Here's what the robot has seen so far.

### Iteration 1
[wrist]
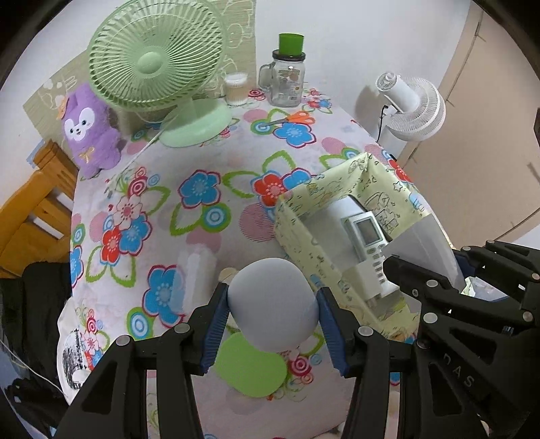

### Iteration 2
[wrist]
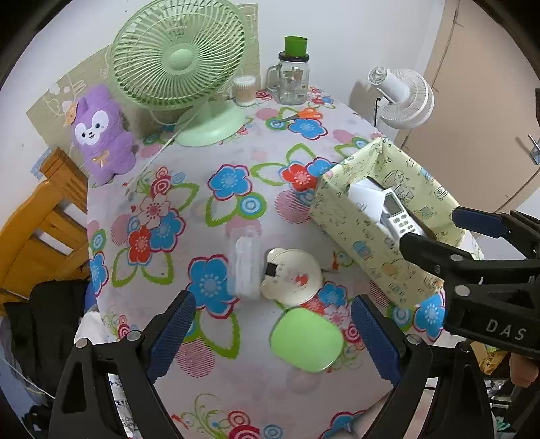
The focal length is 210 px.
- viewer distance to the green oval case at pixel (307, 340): 237 mm.
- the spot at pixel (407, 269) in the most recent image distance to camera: 187 mm.
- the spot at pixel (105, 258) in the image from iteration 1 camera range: 274 mm.
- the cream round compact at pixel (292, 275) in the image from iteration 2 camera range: 266 mm.
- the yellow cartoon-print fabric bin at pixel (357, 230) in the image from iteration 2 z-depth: 227 mm.
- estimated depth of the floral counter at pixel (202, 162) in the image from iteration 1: 353 mm.
